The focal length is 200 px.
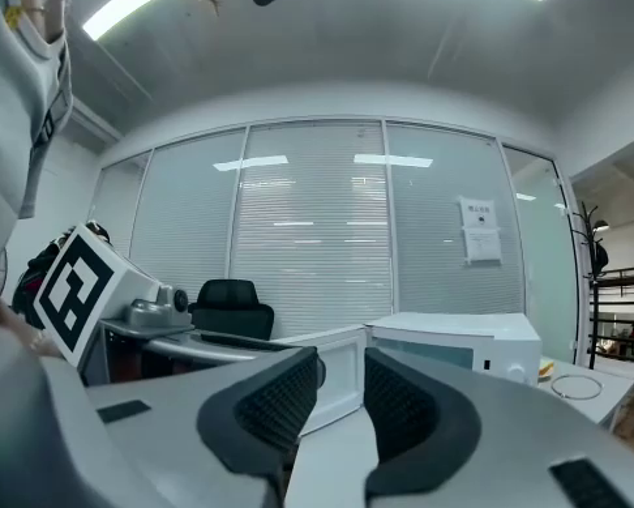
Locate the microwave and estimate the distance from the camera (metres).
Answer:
(462,345), 0.337 metres

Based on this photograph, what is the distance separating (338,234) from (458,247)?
0.810 meters

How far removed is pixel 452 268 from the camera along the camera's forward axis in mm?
1092

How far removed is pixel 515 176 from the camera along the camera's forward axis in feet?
3.677

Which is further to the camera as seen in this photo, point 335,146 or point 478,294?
point 335,146

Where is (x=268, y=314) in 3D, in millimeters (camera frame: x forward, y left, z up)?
(1139, 291, -351)

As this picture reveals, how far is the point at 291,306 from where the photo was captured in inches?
46.92

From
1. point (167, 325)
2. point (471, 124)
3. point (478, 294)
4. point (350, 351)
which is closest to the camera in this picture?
point (167, 325)

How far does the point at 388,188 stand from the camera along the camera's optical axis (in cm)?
122.8

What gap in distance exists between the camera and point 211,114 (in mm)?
1570

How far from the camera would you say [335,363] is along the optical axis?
470 millimetres

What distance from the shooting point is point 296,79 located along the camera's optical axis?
4.948ft

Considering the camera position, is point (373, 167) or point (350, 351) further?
point (373, 167)

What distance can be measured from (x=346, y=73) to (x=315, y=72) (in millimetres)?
302

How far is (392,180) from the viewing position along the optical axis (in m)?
1.239

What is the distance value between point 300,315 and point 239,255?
561 mm

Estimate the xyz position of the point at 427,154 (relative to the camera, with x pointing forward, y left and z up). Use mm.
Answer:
(1236, -809, 750)

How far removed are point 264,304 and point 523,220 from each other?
6.637 ft
